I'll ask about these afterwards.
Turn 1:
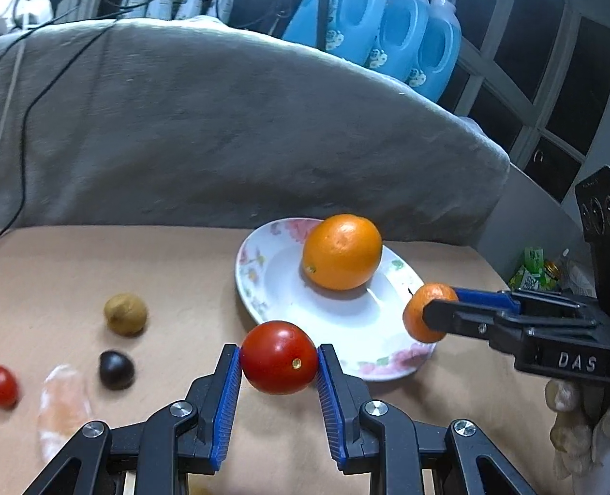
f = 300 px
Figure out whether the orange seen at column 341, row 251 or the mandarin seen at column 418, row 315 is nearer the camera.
The mandarin
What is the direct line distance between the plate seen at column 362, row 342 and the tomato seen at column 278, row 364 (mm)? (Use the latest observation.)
145 mm
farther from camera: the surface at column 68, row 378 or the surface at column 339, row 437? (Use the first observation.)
The surface at column 68, row 378
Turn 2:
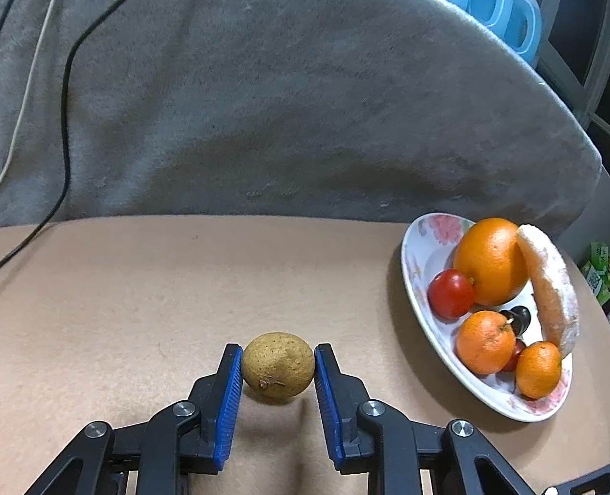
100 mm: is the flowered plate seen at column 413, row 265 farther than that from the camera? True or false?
True
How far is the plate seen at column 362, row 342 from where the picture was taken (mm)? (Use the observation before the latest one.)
227 mm
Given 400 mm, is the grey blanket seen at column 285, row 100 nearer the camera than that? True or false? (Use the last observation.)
True
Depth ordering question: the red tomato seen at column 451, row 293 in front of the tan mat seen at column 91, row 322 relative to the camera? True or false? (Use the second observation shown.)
False
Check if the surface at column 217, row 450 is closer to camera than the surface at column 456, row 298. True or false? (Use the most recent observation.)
True
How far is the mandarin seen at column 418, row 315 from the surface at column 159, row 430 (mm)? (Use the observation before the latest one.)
156 mm
